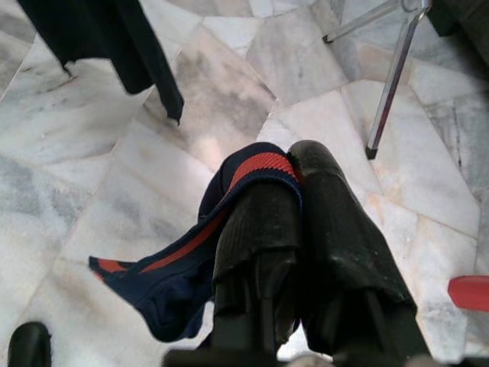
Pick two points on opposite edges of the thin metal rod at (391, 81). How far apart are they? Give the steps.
Physical span ≈ 34.3 cm
Edge pixels: (366, 154), (414, 16)
Apparent span = √((414 − 366)² + (154 − 16)²) = 146 px
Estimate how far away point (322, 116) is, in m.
0.869
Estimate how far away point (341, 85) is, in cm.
91.3
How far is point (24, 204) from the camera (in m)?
0.684
